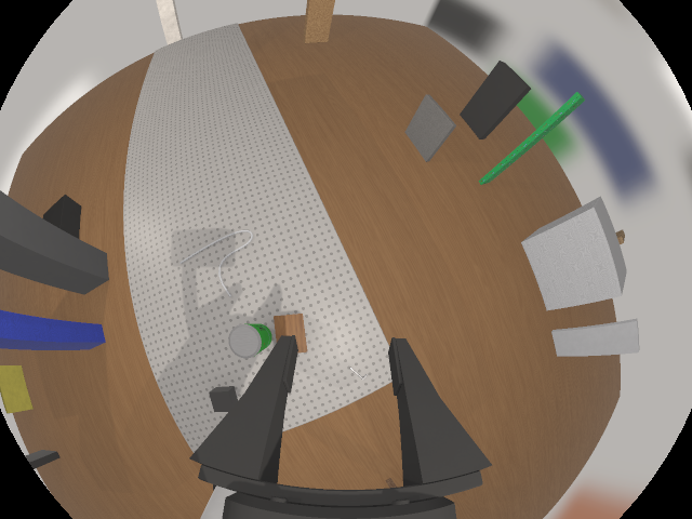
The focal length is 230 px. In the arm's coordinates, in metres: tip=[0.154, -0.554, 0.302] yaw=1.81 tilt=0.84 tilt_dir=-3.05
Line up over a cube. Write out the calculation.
Cube: pixel (223, 398)
Spot straight below the gripper: (312, 327)
Error right in the image ~ -0.174 m
Error up in the image ~ -0.157 m
Image right, in the arm's axes = (cos(yaw), sin(yaw)) = (cos(1.81), sin(1.81)) = (-0.237, 0.972)
Image up, in the arm's axes = (-sin(yaw), cos(yaw)) = (-0.972, -0.237)
Move = error right * image right + error up * image up = -0.174 * (-0.237, 0.972) + (-0.157) * (-0.972, -0.237) = (0.194, -0.132) m
Goal = tip + move = (0.154, -0.554) + (0.194, -0.132) = (0.348, -0.686) m
Length of the move = sqrt(0.194**2 + (-0.132)**2) = 0.235 m
Lined up to begin with (within 0.02 m)? 0.235 >= 0.02, so no
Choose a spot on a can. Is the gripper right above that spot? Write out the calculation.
Can: pixel (249, 340)
Spot straight below the gripper: (312, 327)
Error right in the image ~ -0.101 m
Error up in the image ~ -0.024 m
Image right, in the arm's axes = (cos(yaw), sin(yaw)) = (cos(1.81), sin(1.81)) = (-0.237, 0.972)
Image up, in the arm's axes = (-sin(yaw), cos(yaw)) = (-0.972, -0.237)
Move = error right * image right + error up * image up = -0.101 * (-0.237, 0.972) + (-0.024) * (-0.972, -0.237) = (0.047, -0.092) m
Goal = tip + move = (0.154, -0.554) + (0.047, -0.092) = (0.201, -0.646) m
Length of the move = sqrt(0.047**2 + (-0.092)**2) = 0.103 m
Lined up (within 0.02 m)? 0.103 >= 0.02, so no
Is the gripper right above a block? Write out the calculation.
Block: pixel (291, 328)
Spot straight below the gripper: (312, 327)
Error right in the image ~ -0.041 m
Error up in the image ~ -0.002 m
Image right, in the arm's axes = (cos(yaw), sin(yaw)) = (cos(1.81), sin(1.81)) = (-0.237, 0.972)
Image up, in the arm's axes = (-sin(yaw), cos(yaw)) = (-0.972, -0.237)
Move = error right * image right + error up * image up = -0.041 * (-0.237, 0.972) + (-0.002) * (-0.972, -0.237) = (0.012, -0.039) m
Goal = tip + move = (0.154, -0.554) + (0.012, -0.039) = (0.166, -0.593) m
Length of the move = sqrt(0.012**2 + (-0.039)**2) = 0.041 m
Lined up (within 0.02 m)? 0.041 >= 0.02, so no
